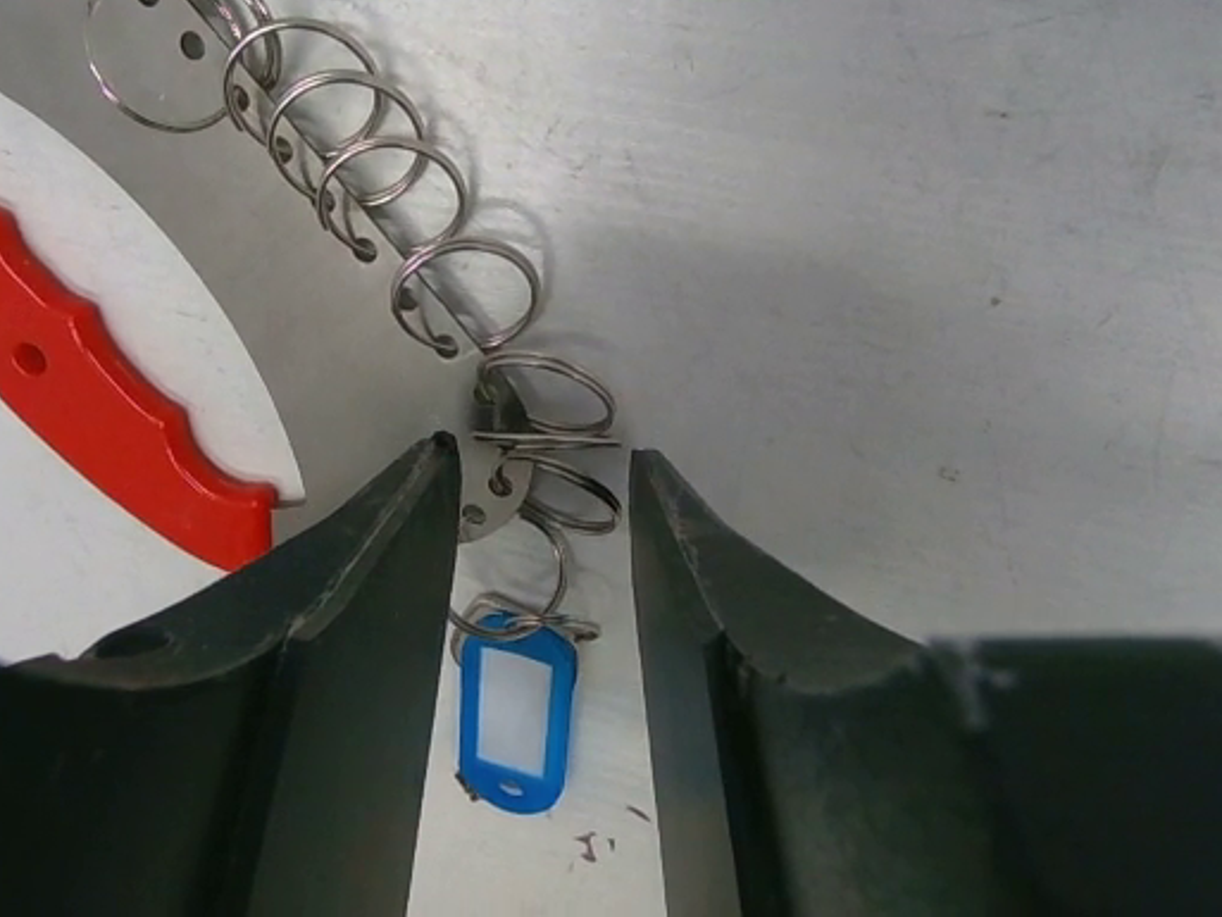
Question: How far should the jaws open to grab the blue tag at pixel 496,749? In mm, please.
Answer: 23 millimeters

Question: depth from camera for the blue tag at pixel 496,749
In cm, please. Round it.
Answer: That's 19 centimeters.

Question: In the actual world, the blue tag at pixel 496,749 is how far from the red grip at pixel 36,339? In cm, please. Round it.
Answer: Straight line: 12 centimeters.

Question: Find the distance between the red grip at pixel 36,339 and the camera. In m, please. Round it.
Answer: I'd estimate 0.17 meters.

